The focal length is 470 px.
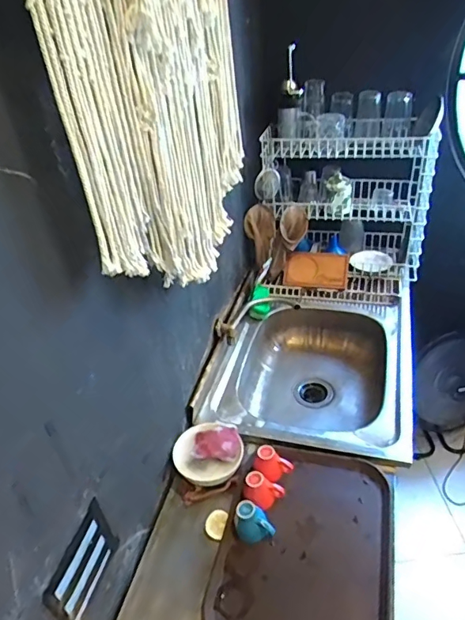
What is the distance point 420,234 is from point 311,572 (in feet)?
3.195

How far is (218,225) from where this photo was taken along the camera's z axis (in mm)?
957

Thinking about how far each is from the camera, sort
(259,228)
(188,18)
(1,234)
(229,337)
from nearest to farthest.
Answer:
(1,234)
(188,18)
(229,337)
(259,228)

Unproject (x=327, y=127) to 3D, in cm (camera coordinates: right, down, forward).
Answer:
(26.4, -51.0, 132.5)

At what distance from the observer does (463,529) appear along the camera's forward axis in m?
1.580

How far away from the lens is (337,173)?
1395mm

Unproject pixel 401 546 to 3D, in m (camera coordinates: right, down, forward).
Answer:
(0.546, 0.765, 1.531)

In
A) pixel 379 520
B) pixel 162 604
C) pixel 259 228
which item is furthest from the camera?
pixel 259 228

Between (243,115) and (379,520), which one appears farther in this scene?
(243,115)

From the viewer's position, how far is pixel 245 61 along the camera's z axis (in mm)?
1282

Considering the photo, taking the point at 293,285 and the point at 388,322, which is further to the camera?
the point at 293,285

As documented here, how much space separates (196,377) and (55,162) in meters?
0.668

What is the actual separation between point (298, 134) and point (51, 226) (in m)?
1.019

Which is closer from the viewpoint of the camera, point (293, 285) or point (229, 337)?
point (229, 337)

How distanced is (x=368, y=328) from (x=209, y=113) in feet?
2.596

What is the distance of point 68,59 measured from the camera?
49.2 centimetres

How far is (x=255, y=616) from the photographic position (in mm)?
788

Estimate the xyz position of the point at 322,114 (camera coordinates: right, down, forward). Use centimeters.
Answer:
(25.8, -56.3, 136.3)

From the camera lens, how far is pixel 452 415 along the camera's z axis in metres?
1.779

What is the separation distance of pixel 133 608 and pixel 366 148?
1224 mm

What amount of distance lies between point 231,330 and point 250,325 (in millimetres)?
174

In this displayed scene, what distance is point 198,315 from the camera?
3.603 ft

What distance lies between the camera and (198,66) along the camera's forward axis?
803 millimetres
